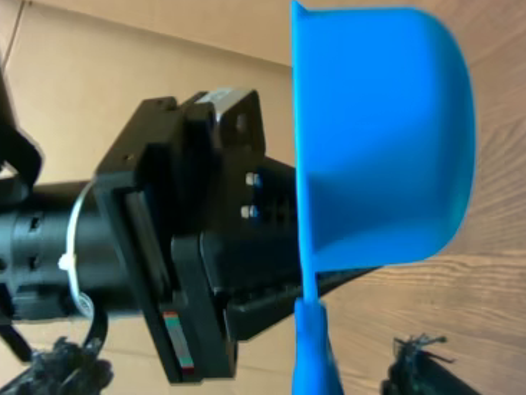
What is the remaining forward travel for the fingers to reach the small blue scoop at (381, 72)?

1.9 inches.

The small blue scoop at (381, 72), left or right of the fingertips, and how much?

Right by 1.3 inches.

What vertical offset, in the gripper frame, lies between the small blue scoop at (381, 72) and the gripper's approach axis?

Up by 2.0 inches.

